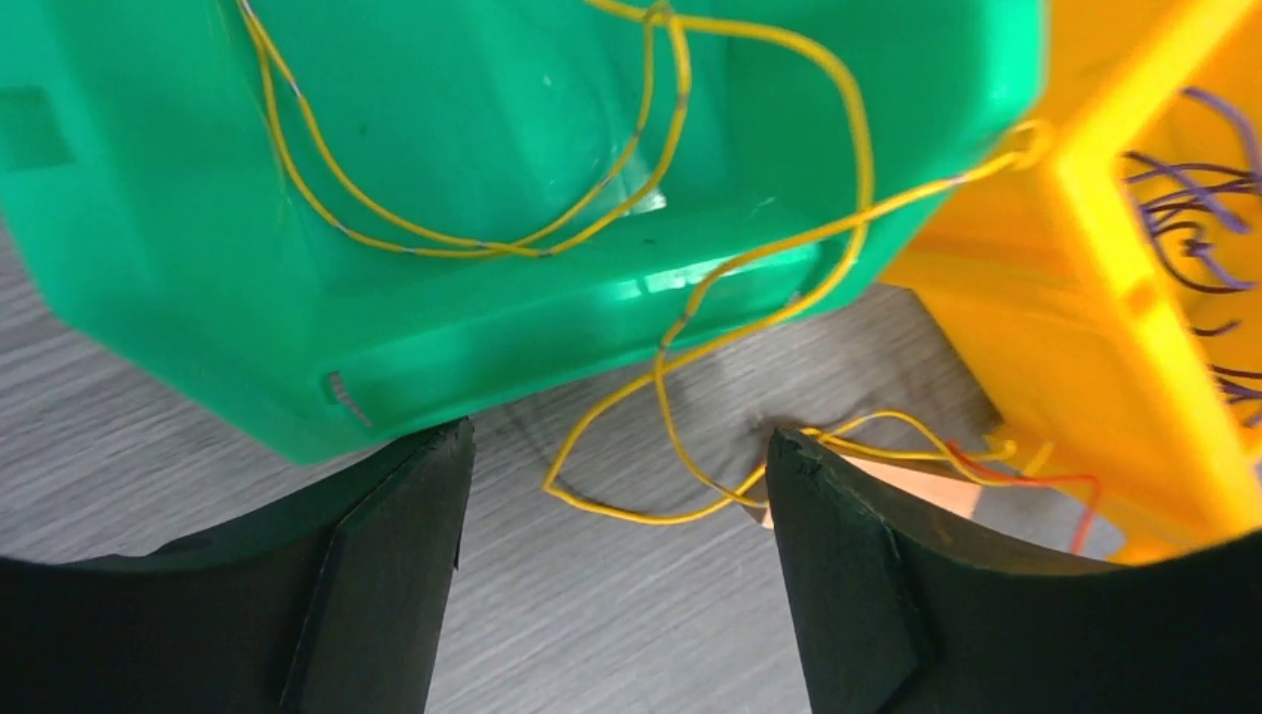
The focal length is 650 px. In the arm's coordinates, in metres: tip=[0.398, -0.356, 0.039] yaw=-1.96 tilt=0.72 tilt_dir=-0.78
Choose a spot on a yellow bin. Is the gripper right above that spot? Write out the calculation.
Yellow bin: at (1032, 268)
Going straight down, the gripper lands at: (594, 413)
Error right in the picture ≈ 0.069 m
Error up in the picture ≈ 0.041 m
Picture right, in the arm's axes = (cos(yaw), sin(yaw)) = (cos(-1.96), sin(-1.96)) = (-0.379, -0.925)
Picture up, in the arm's axes = (-sin(yaw), cos(yaw)) = (0.925, -0.379)
Move = error right × picture right + error up × picture up = 0.069 × (-0.379, -0.925) + 0.041 × (0.925, -0.379) = (0.012, -0.079) m
Target = tip + move = (0.398, -0.356) + (0.012, -0.079) = (0.410, -0.435) m
Distance to move = √(0.012² + (-0.079)²) = 0.080 m
Lined up (within 0.02 m)? 0.080 ≥ 0.02, so no
